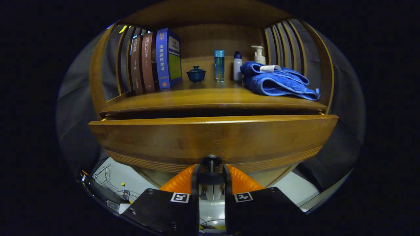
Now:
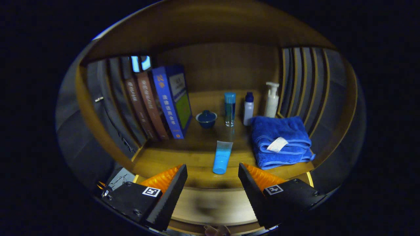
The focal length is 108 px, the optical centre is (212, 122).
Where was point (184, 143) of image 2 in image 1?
[169, 89]
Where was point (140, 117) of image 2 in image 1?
[134, 65]
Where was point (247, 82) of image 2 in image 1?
[236, 50]
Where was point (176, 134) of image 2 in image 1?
[163, 82]
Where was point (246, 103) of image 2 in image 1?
[235, 60]
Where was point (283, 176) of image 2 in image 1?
[294, 102]
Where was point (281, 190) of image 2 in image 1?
on the gripper
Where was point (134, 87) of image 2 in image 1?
[138, 42]
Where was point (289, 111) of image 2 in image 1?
hidden
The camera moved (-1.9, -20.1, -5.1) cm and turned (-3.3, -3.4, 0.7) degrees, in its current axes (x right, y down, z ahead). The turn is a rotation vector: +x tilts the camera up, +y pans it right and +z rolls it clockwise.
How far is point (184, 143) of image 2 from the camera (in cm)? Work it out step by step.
Match in image 1: (169, 89)
Lens distortion: too large to triangulate
Depth by eye ≈ 33.4 cm
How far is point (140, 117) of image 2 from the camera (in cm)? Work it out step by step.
Match in image 1: (134, 65)
Lens distortion: too large to triangulate
Depth by eye ≈ 28.2 cm
